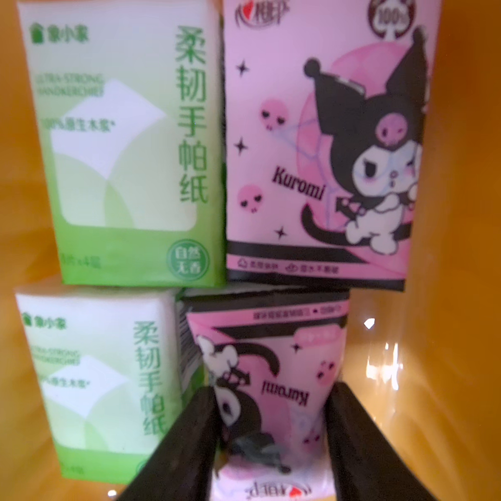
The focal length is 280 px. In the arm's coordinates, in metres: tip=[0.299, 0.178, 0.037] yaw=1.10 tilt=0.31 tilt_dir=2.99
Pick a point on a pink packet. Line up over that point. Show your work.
Pink packet: at (269, 342)
Going straight down, the gripper lands at: (267, 407)
Offset right in the image: about 0.002 m
Offset up in the image: about 0.030 m
Image right, in the arm's axes = (cos(yaw), sin(yaw)) = (cos(1.10), sin(1.10)) = (0.454, 0.891)
Image up, in the arm's axes = (-sin(yaw), cos(yaw)) = (-0.891, 0.454)
Move = offset right * image right + offset up * image up = 0.002 * (0.454, 0.891) + 0.030 * (-0.891, 0.454) = (-0.026, 0.015) m
New position = tip + move = (0.299, 0.178) + (-0.026, 0.015) = (0.273, 0.193) m
Length of the move = sqrt((-0.026)^2 + 0.015^2) = 0.030 m
Lined up already (within 0.02 m)? 0.030 >= 0.02, so no
